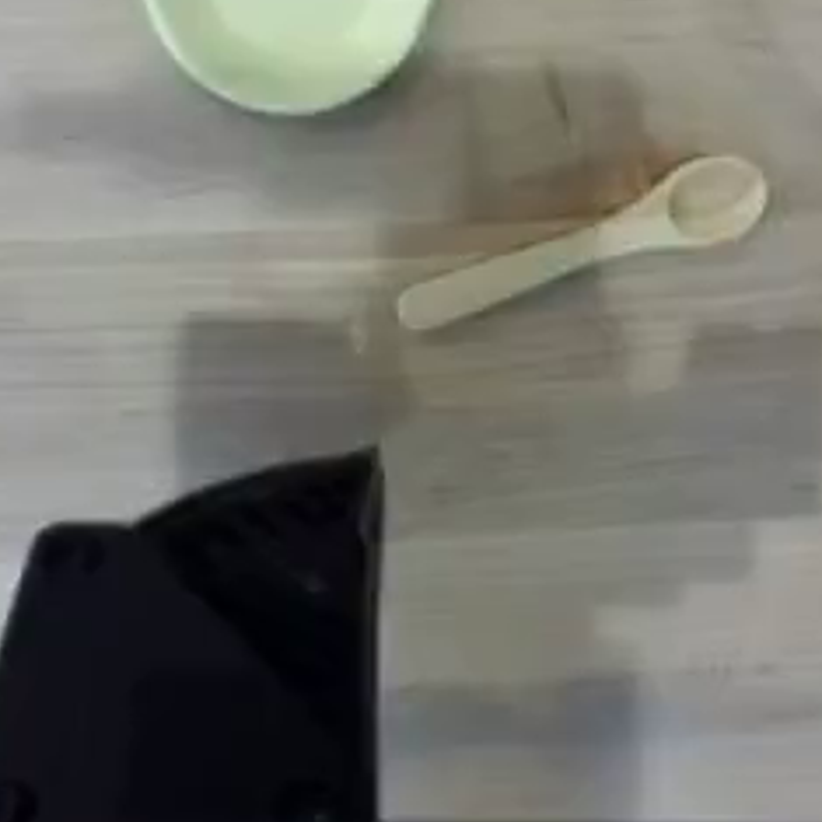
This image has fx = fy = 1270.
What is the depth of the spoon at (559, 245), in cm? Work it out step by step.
Actual size ~ 10.9 cm
Endpoints: (405, 291), (767, 184)
Apparent size = sqrt((767 - 405)**2 + (291 - 184)**2) = 377 px
Depth = focal length * actual size / apparent size = 1270 * 10.9 / 377 = 36.7 cm
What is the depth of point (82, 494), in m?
0.37
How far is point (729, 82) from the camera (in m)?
0.37
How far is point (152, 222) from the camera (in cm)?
36.1
